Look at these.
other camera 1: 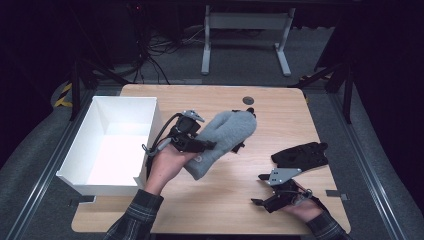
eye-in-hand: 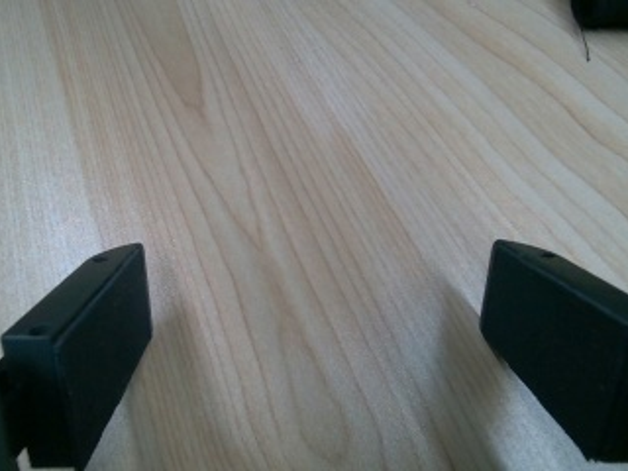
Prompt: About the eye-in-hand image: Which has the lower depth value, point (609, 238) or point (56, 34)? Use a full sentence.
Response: Between point (609, 238) and point (56, 34), the one closer to the camera is point (609, 238).

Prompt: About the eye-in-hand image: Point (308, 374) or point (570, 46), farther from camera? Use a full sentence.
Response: For point (308, 374) versus point (570, 46), the deeper object is point (570, 46).

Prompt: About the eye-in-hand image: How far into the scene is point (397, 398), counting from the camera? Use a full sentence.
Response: Point (397, 398) appears at a camera distance of 9.5 centimeters.

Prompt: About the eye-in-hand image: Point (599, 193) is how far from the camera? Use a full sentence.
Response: In camera coordinates, point (599, 193) has a depth of 12.7 centimeters.

